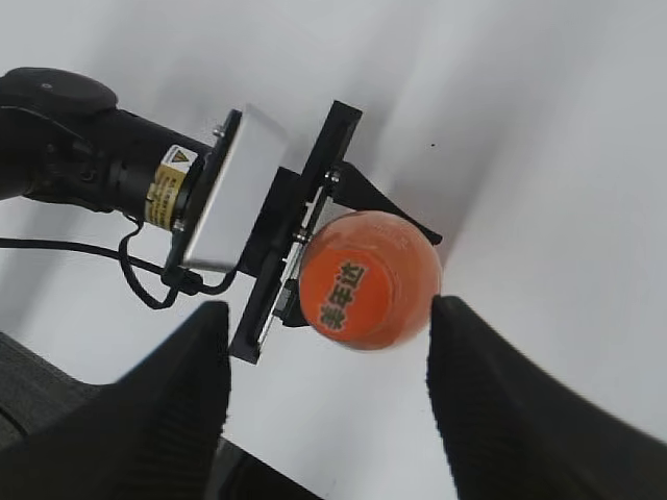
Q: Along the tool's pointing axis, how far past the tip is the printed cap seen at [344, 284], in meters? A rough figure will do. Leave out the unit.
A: 0.04
